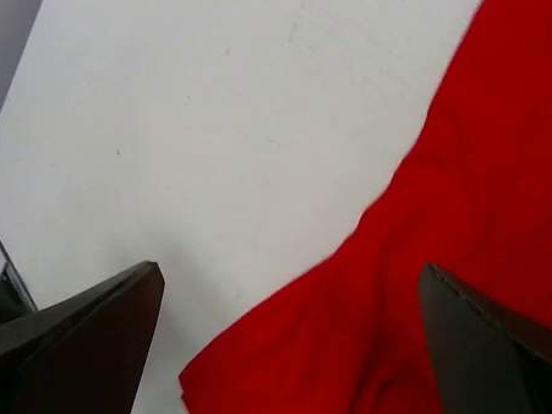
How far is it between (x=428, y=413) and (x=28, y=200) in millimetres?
497

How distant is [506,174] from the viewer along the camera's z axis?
0.237 meters

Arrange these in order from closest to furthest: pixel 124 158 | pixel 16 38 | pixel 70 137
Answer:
pixel 124 158 < pixel 70 137 < pixel 16 38

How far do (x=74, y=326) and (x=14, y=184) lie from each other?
0.570 meters

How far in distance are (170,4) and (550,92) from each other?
32.9 centimetres

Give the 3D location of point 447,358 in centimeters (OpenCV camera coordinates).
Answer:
(4.3, 3.8, 11.8)

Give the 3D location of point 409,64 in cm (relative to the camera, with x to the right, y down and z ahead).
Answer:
(8.0, -8.5, 28.3)

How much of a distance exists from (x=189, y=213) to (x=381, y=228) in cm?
17.6

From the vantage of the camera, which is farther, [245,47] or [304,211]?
[245,47]

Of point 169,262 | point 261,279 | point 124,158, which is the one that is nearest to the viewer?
point 261,279

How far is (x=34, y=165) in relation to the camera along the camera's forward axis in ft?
1.854

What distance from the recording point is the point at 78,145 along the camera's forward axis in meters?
0.508

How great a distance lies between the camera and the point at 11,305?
1.046 feet

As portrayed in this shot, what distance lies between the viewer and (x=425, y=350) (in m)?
0.255

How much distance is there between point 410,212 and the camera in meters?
0.266

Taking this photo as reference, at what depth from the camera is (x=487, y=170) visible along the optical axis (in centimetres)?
24.3

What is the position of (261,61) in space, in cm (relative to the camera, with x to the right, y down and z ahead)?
(-1.0, -10.7, 35.8)

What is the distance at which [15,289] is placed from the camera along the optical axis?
22.14 inches

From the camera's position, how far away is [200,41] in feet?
1.323

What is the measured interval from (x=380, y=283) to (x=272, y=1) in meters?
0.220

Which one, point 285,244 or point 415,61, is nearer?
point 415,61

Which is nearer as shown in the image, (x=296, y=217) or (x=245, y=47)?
(x=296, y=217)
